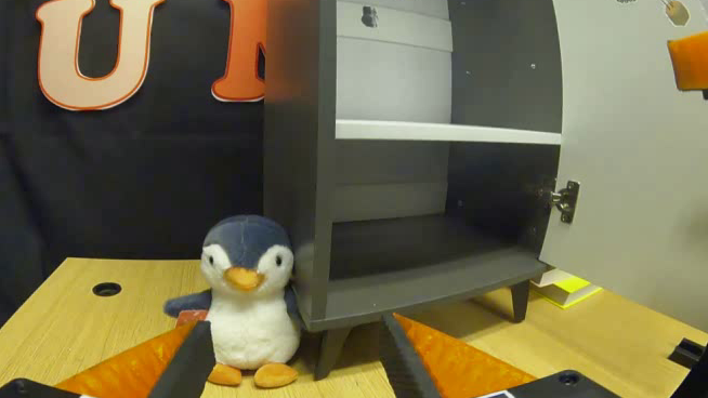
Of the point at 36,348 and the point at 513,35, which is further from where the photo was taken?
the point at 513,35

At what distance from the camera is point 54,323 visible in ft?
1.116

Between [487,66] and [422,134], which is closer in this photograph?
[422,134]

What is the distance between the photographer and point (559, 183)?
41.5 cm

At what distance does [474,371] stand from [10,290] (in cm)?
101.7

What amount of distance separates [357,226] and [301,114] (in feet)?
0.937

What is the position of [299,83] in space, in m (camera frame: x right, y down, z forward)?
(-0.053, -0.133, 0.330)

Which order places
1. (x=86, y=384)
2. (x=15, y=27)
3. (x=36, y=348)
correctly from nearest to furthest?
1. (x=86, y=384)
2. (x=36, y=348)
3. (x=15, y=27)

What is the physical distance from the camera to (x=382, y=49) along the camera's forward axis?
1.967ft

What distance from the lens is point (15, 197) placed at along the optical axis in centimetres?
50.7

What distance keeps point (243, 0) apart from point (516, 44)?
0.532 meters

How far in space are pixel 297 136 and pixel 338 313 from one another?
0.206 m

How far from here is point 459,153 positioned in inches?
24.07

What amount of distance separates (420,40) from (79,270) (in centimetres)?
86.7

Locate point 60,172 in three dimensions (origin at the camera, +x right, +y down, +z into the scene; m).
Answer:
(-0.619, -0.052, 0.539)

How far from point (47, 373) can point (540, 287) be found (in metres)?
0.778

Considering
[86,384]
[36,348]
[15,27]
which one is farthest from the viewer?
[15,27]

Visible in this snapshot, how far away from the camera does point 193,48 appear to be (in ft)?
1.862

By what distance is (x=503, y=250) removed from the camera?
1.543 ft

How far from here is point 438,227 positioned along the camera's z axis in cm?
55.9

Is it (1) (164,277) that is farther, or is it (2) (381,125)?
(1) (164,277)

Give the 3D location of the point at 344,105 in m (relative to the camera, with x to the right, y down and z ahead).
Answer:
(-0.013, -0.191, 0.603)

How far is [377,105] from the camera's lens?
62.8 centimetres
